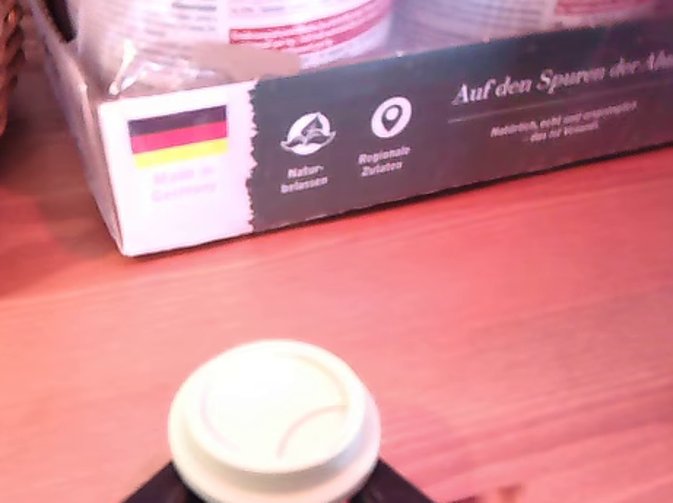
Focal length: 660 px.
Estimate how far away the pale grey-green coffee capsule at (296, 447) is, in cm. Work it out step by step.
True size ≈ 3.0 cm
Edge pixels: (201, 498), (375, 406)
Size in pixels = sqrt((375 - 201)^2 + (498 - 406)^2) = 197 px
Depth = focal length * true size / size in pixels = 660 * 3.0 / 197 = 10.1 cm
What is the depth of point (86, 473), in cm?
15.3
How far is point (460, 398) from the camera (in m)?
0.167
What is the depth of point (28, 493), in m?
0.149
